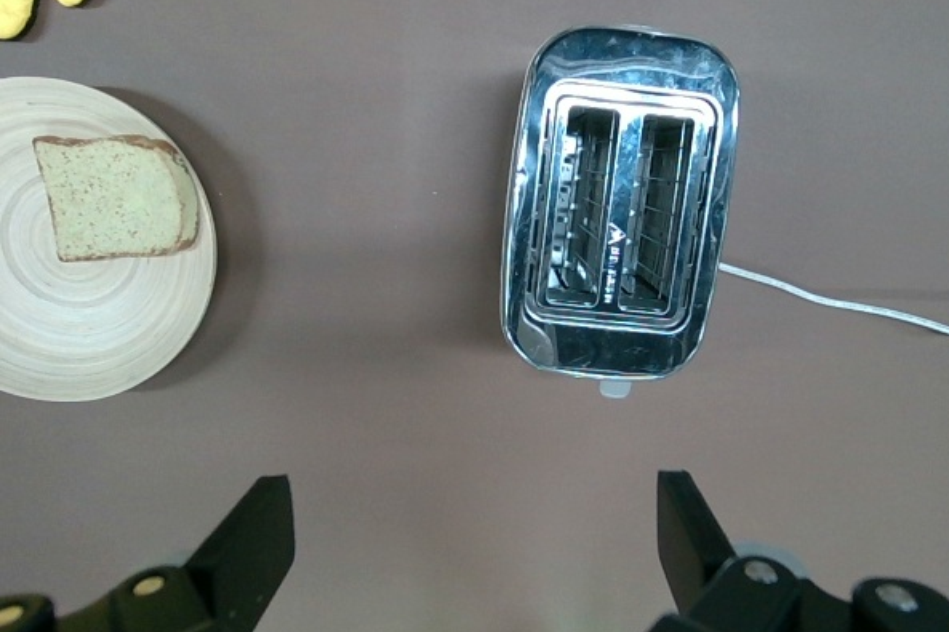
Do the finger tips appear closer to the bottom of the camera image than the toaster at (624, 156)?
yes
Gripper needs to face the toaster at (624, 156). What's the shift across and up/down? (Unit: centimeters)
9 cm right / 10 cm up
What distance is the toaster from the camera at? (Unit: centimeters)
around 43 cm
